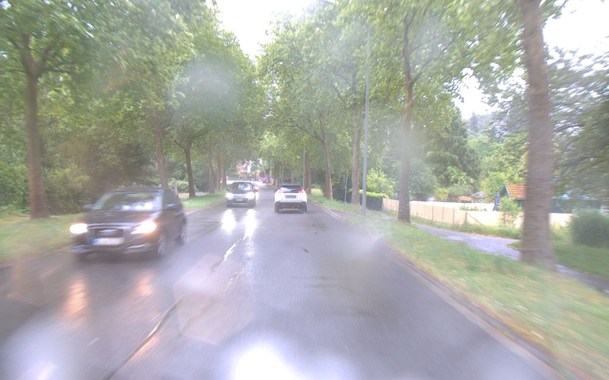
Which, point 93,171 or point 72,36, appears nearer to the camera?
point 72,36

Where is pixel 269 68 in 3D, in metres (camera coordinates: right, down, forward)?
(-2.47, -8.27, 40.41)

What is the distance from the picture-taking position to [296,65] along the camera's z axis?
37.7 metres

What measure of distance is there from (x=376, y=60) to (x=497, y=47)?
13.8 m

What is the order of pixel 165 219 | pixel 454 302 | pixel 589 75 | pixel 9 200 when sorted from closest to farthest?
pixel 454 302 < pixel 165 219 < pixel 589 75 < pixel 9 200

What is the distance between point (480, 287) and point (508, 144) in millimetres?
14209

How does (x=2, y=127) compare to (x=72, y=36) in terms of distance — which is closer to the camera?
(x=72, y=36)

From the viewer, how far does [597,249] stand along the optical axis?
940 inches

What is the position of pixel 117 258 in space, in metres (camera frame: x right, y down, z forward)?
(-3.83, 1.34, 11.69)

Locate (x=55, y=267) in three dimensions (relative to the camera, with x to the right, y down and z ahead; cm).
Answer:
(-461, 138, 1059)

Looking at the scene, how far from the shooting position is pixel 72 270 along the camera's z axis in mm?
11377

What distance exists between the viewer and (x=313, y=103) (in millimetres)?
41035

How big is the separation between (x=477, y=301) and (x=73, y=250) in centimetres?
950

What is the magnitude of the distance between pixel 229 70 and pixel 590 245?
82.9 feet

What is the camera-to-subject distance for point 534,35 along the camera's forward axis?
34.9 feet

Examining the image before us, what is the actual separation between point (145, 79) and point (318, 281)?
18603 millimetres

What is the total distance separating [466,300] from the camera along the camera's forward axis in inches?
295

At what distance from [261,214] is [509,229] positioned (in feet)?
49.2

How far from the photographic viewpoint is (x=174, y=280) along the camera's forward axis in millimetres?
9071

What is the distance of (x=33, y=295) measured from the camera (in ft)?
25.9

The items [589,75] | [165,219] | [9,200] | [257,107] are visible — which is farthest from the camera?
[257,107]

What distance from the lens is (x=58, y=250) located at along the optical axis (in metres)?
12.8

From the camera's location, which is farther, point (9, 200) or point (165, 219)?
point (9, 200)
